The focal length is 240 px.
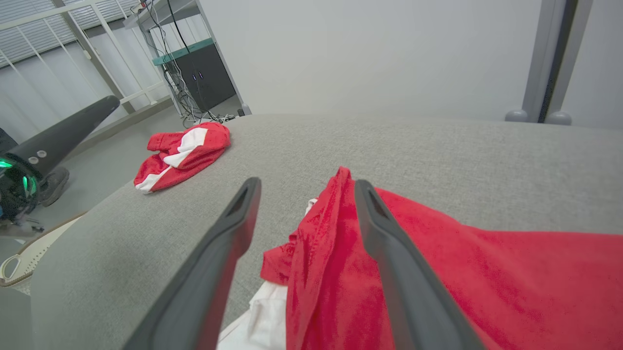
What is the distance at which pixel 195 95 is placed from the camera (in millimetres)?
1899

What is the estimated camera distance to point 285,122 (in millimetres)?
460

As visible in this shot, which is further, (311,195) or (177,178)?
(177,178)

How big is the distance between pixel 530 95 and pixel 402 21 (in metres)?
0.302

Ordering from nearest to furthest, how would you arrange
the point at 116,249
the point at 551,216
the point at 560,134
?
the point at 551,216 < the point at 560,134 < the point at 116,249

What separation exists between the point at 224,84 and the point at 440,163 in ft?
7.055

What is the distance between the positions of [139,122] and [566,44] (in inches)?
131.61

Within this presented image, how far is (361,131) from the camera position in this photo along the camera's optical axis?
339 millimetres

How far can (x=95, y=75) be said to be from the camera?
2.228 metres

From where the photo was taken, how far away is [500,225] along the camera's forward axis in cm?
16.1

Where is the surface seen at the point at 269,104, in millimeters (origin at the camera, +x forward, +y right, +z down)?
(974, -166, -279)

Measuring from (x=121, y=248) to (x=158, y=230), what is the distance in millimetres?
49

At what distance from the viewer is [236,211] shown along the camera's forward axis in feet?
0.282

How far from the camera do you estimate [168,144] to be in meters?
0.384

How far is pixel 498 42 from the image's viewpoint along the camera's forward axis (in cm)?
43.5

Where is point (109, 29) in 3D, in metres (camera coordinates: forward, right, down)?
(2.095, -1.856, -1.316)

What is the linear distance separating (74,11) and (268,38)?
2.481 meters

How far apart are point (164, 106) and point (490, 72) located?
10.045ft

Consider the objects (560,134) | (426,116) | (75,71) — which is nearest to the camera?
(560,134)

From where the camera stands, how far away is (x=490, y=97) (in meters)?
0.495

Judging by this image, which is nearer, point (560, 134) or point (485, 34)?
point (560, 134)

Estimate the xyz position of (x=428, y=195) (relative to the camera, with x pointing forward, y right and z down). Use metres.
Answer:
(0.202, 0.102, 0.020)
